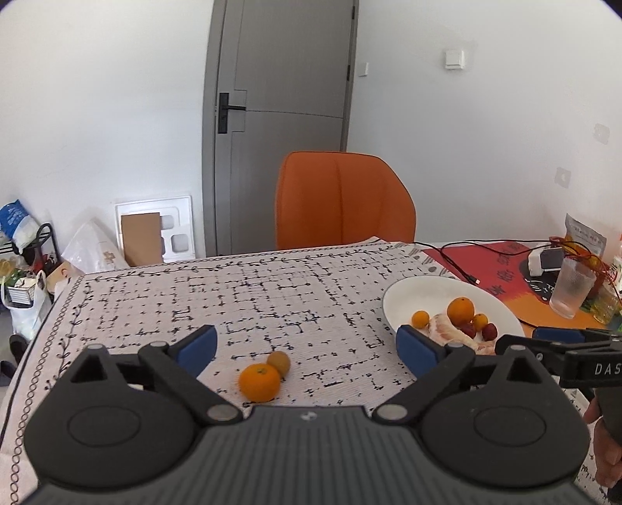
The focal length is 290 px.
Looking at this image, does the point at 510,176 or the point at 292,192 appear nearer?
the point at 292,192

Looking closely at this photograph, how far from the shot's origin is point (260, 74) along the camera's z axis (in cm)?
137.4

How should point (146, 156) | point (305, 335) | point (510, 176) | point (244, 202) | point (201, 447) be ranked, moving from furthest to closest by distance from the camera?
point (244, 202)
point (146, 156)
point (510, 176)
point (305, 335)
point (201, 447)

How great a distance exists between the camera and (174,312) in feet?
1.152

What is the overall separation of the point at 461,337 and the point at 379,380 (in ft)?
0.380

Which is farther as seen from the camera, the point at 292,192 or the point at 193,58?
the point at 193,58

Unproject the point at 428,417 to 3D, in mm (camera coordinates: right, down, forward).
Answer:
(27, 36, 54)

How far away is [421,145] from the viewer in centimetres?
116.6

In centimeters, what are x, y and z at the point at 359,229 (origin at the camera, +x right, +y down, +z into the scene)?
(16.0, -9.4, 89.3)

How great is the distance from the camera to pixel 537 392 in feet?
0.175

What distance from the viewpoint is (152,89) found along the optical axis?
1193 millimetres

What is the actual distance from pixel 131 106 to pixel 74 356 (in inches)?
58.85

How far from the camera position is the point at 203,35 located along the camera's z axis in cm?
114.8

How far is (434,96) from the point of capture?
101.8 centimetres

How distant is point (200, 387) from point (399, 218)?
88.5 cm

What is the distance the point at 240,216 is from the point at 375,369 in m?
1.536

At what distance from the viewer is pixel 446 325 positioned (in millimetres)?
332

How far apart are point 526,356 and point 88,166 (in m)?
1.833

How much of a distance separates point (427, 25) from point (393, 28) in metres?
0.267

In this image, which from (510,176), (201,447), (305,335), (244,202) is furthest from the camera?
(244,202)

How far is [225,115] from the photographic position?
55.61 inches

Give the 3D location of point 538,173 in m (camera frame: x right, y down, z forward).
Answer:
(0.727, -0.271, 0.671)

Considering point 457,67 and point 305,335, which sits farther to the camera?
point 457,67
